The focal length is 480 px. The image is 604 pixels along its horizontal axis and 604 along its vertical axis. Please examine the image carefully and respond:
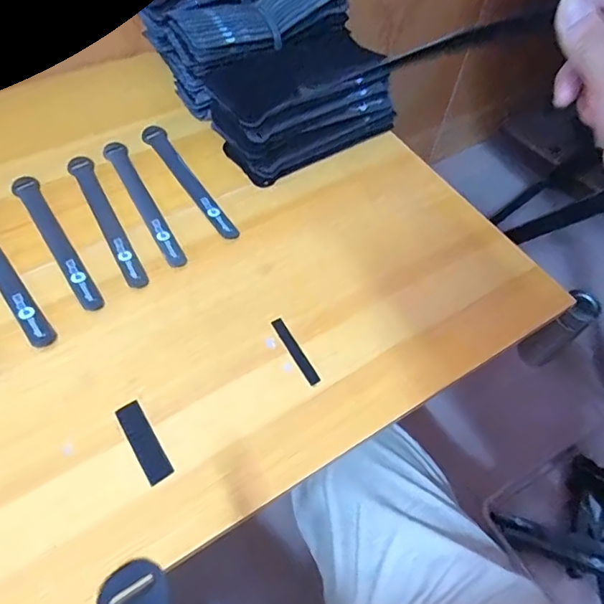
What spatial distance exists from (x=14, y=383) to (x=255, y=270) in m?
0.23

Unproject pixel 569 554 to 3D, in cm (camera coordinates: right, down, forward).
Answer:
(42.9, 40.3, 76.8)

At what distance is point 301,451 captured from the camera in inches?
15.26

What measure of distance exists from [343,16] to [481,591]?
601 mm

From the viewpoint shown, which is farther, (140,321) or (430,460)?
(430,460)

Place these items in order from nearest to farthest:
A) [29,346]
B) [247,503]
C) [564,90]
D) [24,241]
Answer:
[564,90] → [247,503] → [29,346] → [24,241]

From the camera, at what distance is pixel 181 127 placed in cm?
57.6

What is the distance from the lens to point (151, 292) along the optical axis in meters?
0.45

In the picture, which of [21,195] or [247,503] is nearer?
[247,503]

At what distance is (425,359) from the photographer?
0.43 metres

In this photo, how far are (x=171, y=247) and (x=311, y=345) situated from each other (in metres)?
0.17

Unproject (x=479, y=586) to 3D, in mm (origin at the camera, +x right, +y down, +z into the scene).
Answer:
(147, 235, 397)

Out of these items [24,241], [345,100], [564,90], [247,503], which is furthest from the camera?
[345,100]

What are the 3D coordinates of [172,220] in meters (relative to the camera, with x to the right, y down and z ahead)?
(-0.134, -0.085, 0.498)

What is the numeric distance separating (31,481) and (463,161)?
50.70 inches

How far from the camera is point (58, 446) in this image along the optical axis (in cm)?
36.1

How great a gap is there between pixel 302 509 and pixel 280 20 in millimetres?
547

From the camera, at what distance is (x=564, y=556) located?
30.24 inches

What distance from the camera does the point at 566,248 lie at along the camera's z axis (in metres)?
1.20

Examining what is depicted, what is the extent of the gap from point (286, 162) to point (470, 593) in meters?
0.45

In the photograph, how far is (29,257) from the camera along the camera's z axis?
0.47 m

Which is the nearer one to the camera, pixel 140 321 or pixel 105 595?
pixel 105 595

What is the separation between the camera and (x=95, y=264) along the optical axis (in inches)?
18.29
